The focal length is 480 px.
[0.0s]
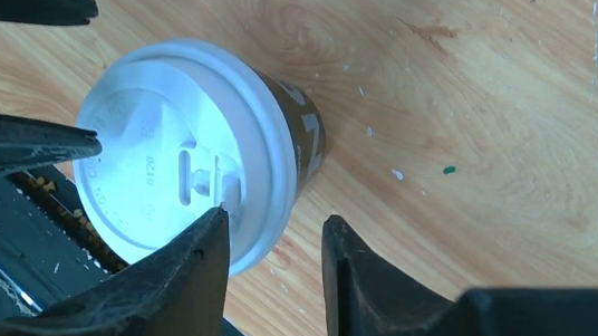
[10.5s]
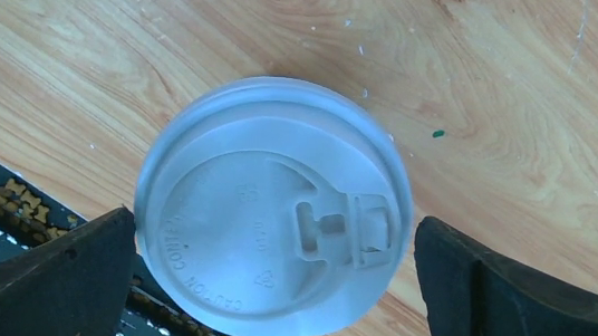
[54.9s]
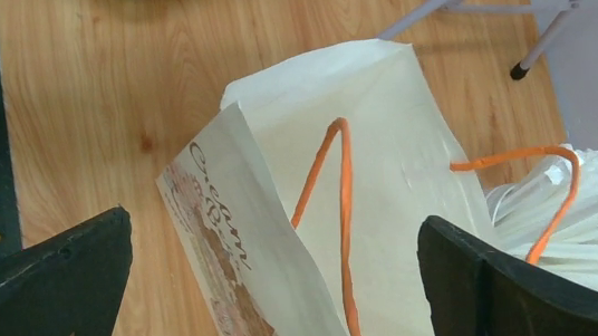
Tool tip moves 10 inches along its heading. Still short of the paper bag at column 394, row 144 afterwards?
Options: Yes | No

No

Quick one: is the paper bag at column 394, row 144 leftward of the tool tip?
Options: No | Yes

No

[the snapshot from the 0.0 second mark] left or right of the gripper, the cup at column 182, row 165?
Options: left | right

left

